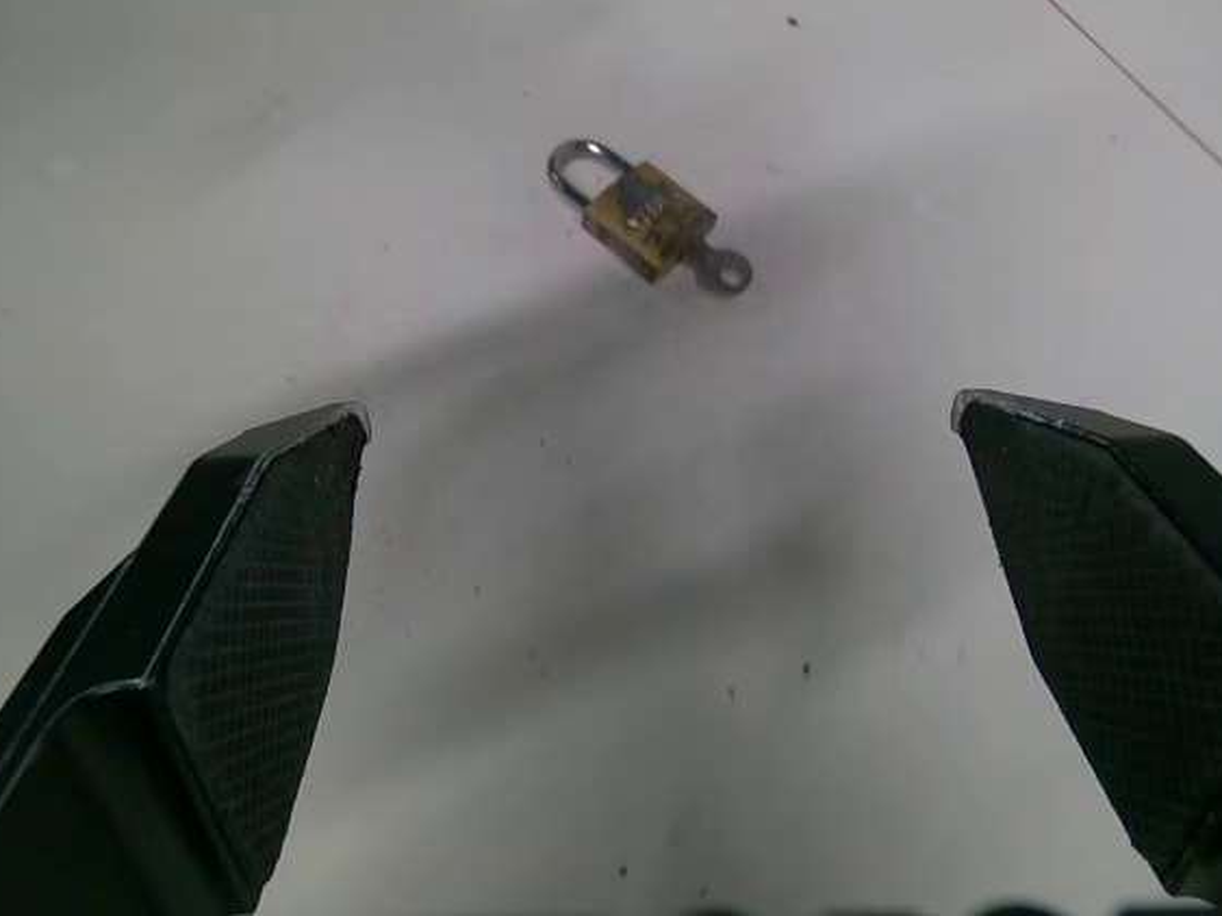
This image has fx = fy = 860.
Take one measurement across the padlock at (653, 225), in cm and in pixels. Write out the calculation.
Actual size ≈ 5.9 cm
Edges: (560, 146), (736, 295)
Size in the image = √((736 - 560)² + (295 - 146)²) = 231 px
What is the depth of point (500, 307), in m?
0.194
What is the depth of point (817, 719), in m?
0.149
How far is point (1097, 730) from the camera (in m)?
0.077
